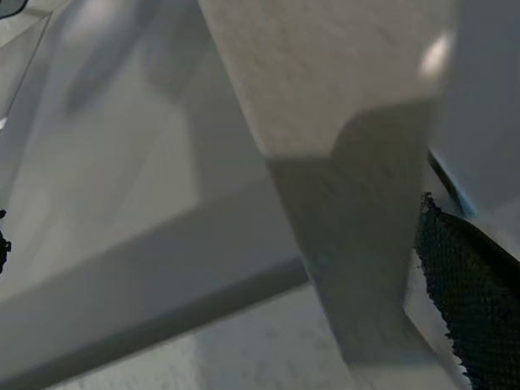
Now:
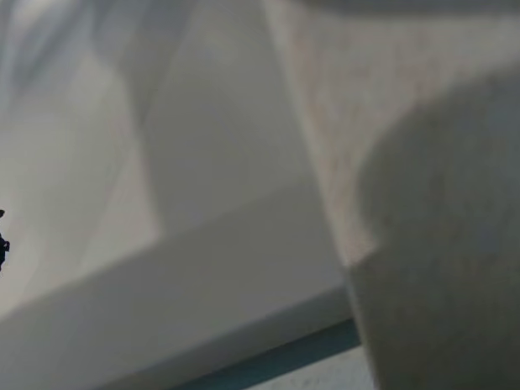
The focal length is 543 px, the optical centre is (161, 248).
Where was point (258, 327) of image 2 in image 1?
[248, 292]
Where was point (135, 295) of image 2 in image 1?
[147, 269]
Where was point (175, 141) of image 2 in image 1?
[193, 140]
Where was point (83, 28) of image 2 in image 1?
[123, 45]
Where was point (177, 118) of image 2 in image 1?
[197, 120]
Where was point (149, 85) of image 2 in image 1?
[176, 92]
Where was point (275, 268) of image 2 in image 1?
[268, 243]
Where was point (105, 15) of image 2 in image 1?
[143, 34]
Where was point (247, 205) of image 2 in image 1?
[250, 191]
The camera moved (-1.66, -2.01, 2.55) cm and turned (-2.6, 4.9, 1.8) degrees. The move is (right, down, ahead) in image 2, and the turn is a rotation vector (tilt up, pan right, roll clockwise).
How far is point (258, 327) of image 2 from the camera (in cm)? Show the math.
In image 1: (248, 292)
Lens distortion: small
Without the rotation = (248, 292) rotated by (2.6, -4.9, -1.8) degrees = (202, 265)
Parallax in y = 265 - 327 = -62 px
Pixels from centre = 265 - 248 = 17 px
Depth = (focal length * move down - pixels from centre * move ahead) / parallax = (543 * (-2.01) - 17 * 2.55) / (-62) = (-1091.43 - 43.35) / (-62) = -1134.78 / (-62) = 18.3 cm
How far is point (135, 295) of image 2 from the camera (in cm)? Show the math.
In image 1: (147, 269)
Lens distortion: small
Without the rotation = (147, 269) rotated by (2.6, -4.9, -1.8) degrees = (101, 246)
Parallax in y = 246 - 295 = -49 px
Pixels from centre = 246 - 248 = -2 px
Depth = (focal length * move down - pixels from centre * move ahead) / parallax = (543 * (-2.01) - (-2) * 2.55) / (-49) = (-1091.43 - (-5.1)) / (-49) = -1086.33 / (-49) = 22.2 cm
